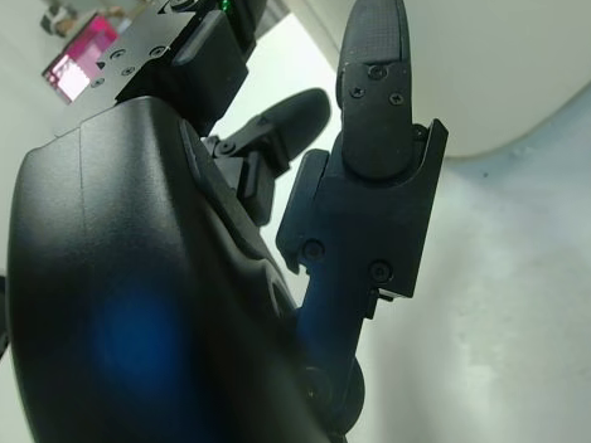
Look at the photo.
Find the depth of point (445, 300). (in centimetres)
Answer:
15.2 centimetres
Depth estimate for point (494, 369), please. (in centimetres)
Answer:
12.7 centimetres
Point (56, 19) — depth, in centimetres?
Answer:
220.5 centimetres
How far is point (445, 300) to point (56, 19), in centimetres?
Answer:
285.3 centimetres
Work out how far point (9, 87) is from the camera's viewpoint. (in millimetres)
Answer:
1913 millimetres
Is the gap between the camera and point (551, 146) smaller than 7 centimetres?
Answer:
no
